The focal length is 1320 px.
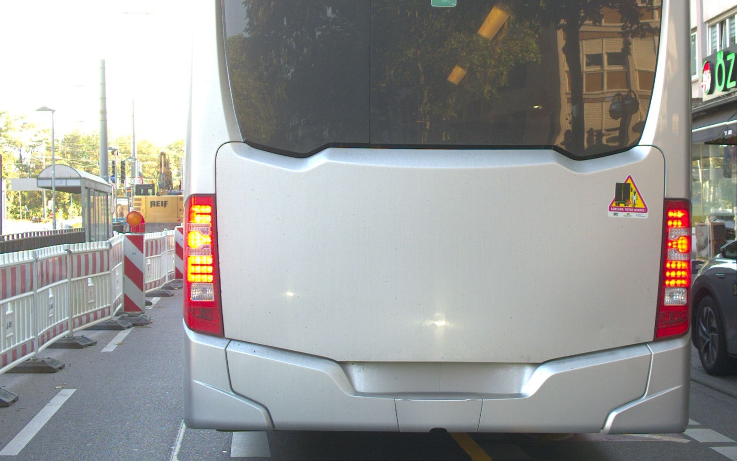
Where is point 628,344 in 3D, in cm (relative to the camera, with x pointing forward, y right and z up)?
(629, 126, -56)

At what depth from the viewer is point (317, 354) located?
6306mm

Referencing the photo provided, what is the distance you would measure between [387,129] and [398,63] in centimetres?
31

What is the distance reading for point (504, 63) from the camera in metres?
6.30

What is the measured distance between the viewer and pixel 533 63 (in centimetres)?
627

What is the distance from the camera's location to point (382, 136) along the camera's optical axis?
248 inches

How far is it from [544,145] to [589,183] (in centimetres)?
28

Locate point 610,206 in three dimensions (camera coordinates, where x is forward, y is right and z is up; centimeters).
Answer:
(629, 117, 9)

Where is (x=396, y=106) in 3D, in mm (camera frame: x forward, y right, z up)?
(6270, 144, 566)

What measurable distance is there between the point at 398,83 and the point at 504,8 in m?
0.63

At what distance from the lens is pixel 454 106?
6.33 metres

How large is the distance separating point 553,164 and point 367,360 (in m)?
1.28

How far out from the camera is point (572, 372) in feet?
20.7

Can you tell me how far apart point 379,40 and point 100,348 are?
8810mm

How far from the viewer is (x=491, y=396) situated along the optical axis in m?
6.28

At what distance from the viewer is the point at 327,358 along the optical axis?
20.7ft

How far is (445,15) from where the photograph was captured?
627 cm

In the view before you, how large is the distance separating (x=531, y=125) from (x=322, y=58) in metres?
1.04
